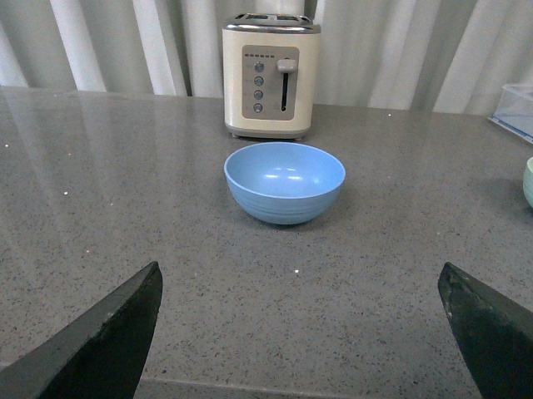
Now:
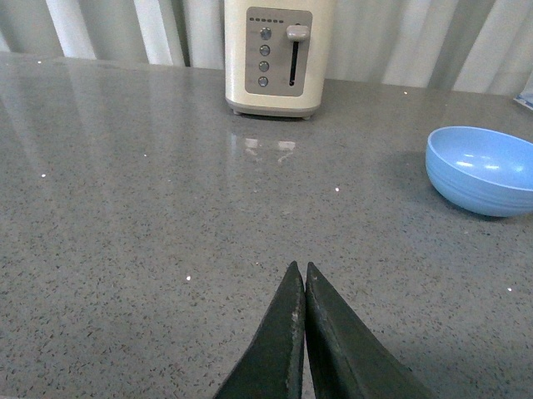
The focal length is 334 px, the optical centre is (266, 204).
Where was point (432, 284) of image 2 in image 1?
[406, 275]
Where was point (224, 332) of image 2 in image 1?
[227, 315]
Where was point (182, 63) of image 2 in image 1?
[185, 93]
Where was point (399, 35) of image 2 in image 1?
[381, 64]
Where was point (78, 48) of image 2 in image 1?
[90, 82]
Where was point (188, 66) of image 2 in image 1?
[190, 95]
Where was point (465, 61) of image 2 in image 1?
[443, 85]
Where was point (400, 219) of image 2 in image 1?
[381, 224]
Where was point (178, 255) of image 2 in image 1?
[186, 256]
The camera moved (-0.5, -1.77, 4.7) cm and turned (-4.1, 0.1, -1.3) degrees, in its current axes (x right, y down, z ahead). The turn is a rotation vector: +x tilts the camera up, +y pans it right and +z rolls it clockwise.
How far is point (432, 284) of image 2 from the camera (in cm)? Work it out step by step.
Match in image 1: (406, 275)
Lens distortion: small
Corrected for the turn = (406, 275) rotated by (4.1, -0.1, 1.3) degrees = (402, 253)
Parallax in y = 253 - 284 = -31 px
Pixels from centre = 253 - 204 = 49 px
Depth = (focal length * move down - pixels from centre * move ahead) / parallax = (334 * (-1.77) - 49 * 4.7) / (-31) = (-591.18 - 230.3) / (-31) = -821.48 / (-31) = 26.5 cm
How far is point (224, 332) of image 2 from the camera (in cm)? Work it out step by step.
Match in image 1: (227, 315)
Lens distortion: small
Corrected for the turn = (227, 315) rotated by (4.1, -0.1, 1.3) degrees = (225, 288)
Parallax in y = 288 - 332 = -44 px
Pixels from centre = 288 - 204 = 84 px
Depth = (focal length * move down - pixels from centre * move ahead) / parallax = (334 * (-1.77) - 84 * 4.7) / (-44) = (-591.18 - 394.8) / (-44) = -985.98 / (-44) = 22.4 cm
